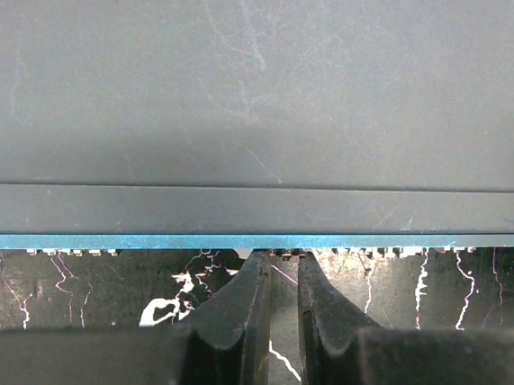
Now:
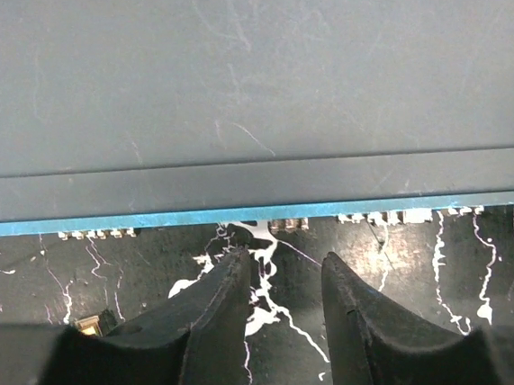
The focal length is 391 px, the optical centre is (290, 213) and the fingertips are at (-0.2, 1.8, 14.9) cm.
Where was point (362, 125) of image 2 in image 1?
[372, 159]
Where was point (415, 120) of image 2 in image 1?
[424, 158]
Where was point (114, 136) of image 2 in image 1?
[105, 147]
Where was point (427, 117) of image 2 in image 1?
[436, 156]
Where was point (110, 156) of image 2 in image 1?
[97, 168]
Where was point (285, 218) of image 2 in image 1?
[285, 248]
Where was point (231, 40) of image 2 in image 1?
[245, 56]
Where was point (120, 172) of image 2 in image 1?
[107, 187]
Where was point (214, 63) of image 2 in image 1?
[224, 78]
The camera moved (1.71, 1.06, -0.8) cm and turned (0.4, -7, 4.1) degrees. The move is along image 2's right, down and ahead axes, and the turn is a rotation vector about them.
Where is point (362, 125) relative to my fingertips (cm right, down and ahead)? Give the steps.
Match in image 1: (372, 159)
Lens distortion: small
Corrected for the turn = (372, 159) rotated by (-0.4, 7, -4.1) degrees = (419, 152)
Parallax in x = 419 - 362 = 57 px
Pixels from centre = 419 - 290 = 129 px
Depth = (focal length * move right - pixels from centre * move ahead) / parallax = (391 * 1.71 - 129 * (-0.8)) / 57 = (668.61 - (-103.2)) / 57 = 771.81 / 57 = 13.5 cm
Right of the camera = (x - centre x) * depth / focal length = (362 - 290) * 13.5 / 391 = 2.5 cm
Down from the camera = (y - centre y) * depth / focal length = (125 - 213) * 13.5 / 391 = -3.0 cm
From the fingertips = (right, down, depth) - fingertips = (2.5, -3.0, 13.5) - (-0.2, 1.8, 14.9) = (2.7, -4.8, -1.4) cm
Would closing now pinch that exact spot? no
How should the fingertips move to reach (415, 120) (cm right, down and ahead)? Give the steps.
Match in image 1: (424, 158)
Lens distortion: small
Corrected for the turn = (424, 158) rotated by (-0.4, 7, -4.1) degrees = (475, 146)
Parallax in x = 475 - 415 = 60 px
Pixels from centre = 475 - 290 = 185 px
Depth = (focal length * move right - pixels from centre * move ahead) / parallax = (391 * 1.71 - 185 * (-0.8)) / 60 = (668.61 - (-148)) / 60 = 816.61 / 60 = 13.6 cm
Right of the camera = (x - centre x) * depth / focal length = (415 - 290) * 13.6 / 391 = 4.3 cm
Down from the camera = (y - centre y) * depth / focal length = (120 - 213) * 13.6 / 391 = -3.2 cm
From the fingertips = (right, down, depth) - fingertips = (4.3, -3.2, 13.6) - (-0.2, 1.8, 14.9) = (4.5, -5.0, -1.3) cm
Would closing now pinch that exact spot? no
